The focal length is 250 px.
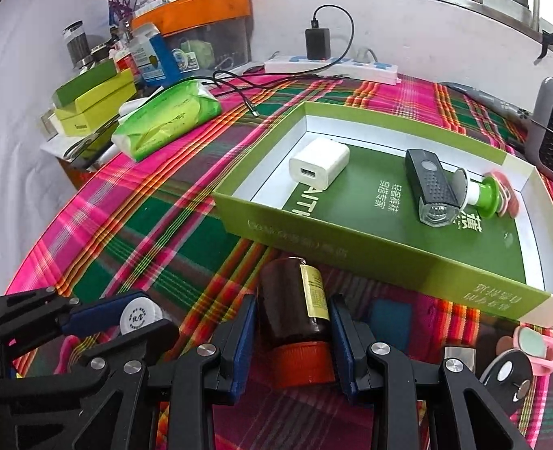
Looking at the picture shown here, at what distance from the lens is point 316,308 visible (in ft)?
0.318

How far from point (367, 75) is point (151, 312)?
44.8 cm

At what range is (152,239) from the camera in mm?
174

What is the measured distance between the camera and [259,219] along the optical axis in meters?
0.135

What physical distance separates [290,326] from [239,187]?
99 millimetres

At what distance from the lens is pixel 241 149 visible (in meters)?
0.236

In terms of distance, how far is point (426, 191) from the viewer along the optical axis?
138 mm

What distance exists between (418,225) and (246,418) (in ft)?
0.501

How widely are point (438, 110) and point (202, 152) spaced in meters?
0.321

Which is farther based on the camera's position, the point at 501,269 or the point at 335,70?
the point at 335,70

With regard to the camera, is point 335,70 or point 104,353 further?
point 335,70

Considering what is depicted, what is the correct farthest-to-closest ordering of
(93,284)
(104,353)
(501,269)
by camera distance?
(93,284) > (501,269) > (104,353)

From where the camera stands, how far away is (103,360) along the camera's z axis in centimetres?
7.2

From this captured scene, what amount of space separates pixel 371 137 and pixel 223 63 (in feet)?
1.534

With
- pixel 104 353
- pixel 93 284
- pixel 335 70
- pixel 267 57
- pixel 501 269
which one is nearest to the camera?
pixel 104 353

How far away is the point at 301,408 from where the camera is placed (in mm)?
91

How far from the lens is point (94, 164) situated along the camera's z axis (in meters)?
0.300

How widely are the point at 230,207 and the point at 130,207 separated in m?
0.128

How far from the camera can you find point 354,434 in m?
0.078

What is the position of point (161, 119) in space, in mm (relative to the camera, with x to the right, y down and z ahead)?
(-141, -129, 263)

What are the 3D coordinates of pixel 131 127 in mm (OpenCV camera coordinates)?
(-176, -119, 250)

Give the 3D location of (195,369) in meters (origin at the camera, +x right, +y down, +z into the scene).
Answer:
(-0.026, 0.044, 0.066)

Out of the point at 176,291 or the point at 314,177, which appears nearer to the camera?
the point at 176,291
